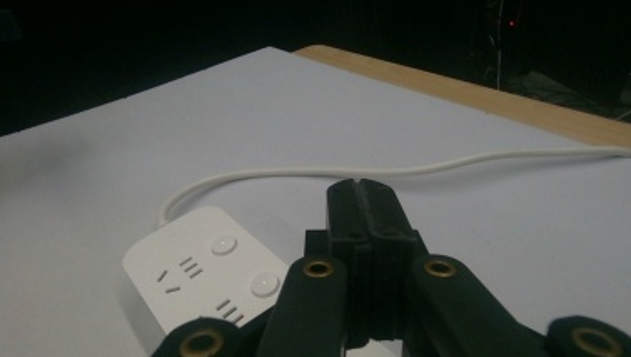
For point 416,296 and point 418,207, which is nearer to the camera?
point 416,296

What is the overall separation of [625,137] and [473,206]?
0.188 m

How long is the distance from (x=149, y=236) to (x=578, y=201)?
300mm

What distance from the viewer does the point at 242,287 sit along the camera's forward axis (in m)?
0.192

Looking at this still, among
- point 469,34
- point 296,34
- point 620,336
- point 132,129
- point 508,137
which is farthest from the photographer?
point 469,34

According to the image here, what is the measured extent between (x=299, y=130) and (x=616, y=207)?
0.901 feet

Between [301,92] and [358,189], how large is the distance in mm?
383

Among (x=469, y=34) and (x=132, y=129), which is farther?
(x=469, y=34)

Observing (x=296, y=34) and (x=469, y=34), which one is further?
(x=469, y=34)

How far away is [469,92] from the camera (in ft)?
1.436

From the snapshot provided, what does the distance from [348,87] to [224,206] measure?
25.0cm

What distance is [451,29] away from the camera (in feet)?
5.333

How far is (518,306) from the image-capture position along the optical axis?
0.658 ft

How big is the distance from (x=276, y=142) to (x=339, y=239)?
30.1 centimetres

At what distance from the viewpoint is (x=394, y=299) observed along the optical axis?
0.078 metres

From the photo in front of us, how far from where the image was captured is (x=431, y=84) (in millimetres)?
468

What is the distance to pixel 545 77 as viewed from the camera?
1.861 m

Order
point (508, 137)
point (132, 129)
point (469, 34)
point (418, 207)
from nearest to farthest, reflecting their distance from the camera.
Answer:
point (418, 207) → point (508, 137) → point (132, 129) → point (469, 34)

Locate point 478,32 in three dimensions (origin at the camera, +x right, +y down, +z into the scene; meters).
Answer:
(0.783, -0.703, 1.748)

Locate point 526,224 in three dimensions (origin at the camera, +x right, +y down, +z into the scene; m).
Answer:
(0.147, 0.032, 0.249)

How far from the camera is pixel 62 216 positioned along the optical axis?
12.06 inches

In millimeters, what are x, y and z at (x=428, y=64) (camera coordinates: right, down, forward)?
(502, -509, 1623)

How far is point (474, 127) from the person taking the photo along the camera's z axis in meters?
0.357
